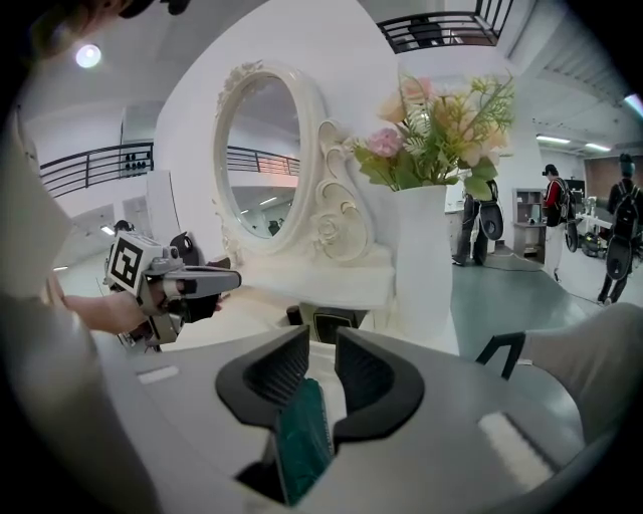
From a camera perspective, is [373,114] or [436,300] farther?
[373,114]

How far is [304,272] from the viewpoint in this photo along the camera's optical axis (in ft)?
1.28

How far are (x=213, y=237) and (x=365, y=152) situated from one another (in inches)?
36.88

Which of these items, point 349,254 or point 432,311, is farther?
point 349,254

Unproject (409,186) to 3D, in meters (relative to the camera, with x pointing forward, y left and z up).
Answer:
(0.180, -0.115, 0.090)

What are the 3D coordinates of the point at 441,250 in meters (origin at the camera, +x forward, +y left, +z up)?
(0.173, -0.156, 0.003)

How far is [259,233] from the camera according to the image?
54.2cm

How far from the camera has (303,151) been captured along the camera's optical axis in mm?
301

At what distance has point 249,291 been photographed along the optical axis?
0.53 m

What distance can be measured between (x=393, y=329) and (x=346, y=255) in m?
0.18

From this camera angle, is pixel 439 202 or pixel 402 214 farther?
pixel 402 214

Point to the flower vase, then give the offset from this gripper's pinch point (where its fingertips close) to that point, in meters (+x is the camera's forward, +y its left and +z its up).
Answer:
[432,251], offset (0.071, -0.151, 0.054)

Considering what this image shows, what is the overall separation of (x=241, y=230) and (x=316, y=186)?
38.3cm

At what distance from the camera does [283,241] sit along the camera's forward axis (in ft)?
1.37

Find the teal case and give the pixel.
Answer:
(301, 437)

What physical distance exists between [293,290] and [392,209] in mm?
265

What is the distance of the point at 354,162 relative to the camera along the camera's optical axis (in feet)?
0.98

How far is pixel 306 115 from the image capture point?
26.8cm

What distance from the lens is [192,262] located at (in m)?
0.97
